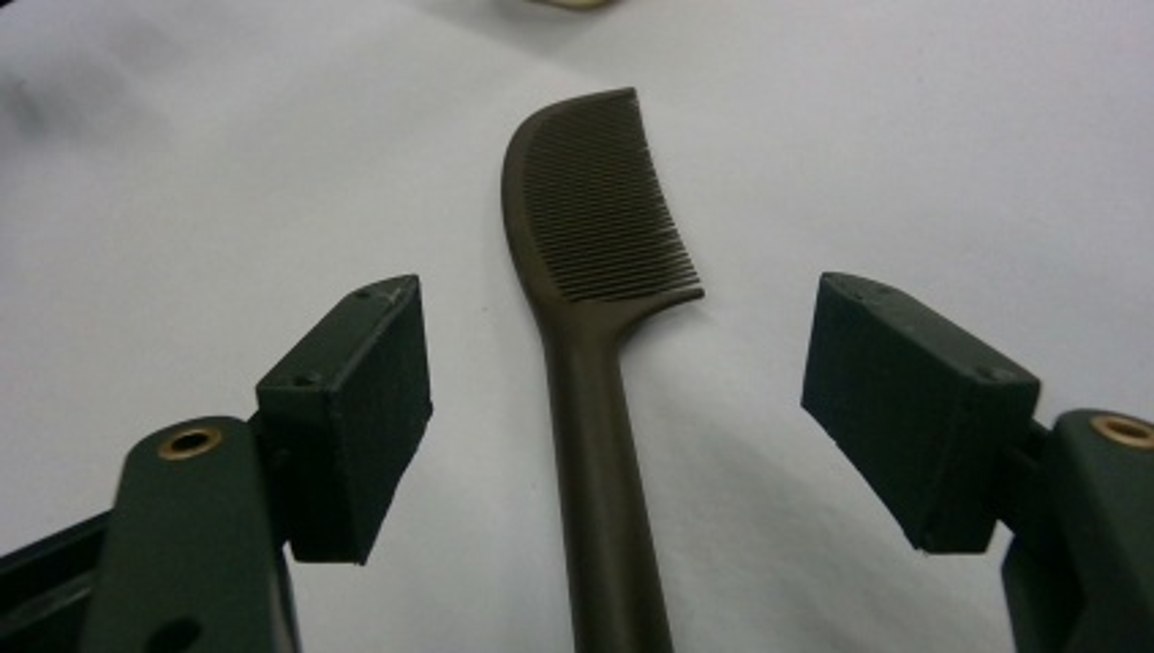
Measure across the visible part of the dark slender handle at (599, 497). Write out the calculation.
Real size ≈ 1.9 cm
Edge pixels: (561, 504), (642, 491)
Apparent size = √((642 - 561)² + (504 - 491)²) = 82 px
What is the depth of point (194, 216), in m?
0.24
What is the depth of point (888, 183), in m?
0.17
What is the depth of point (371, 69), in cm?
27.5
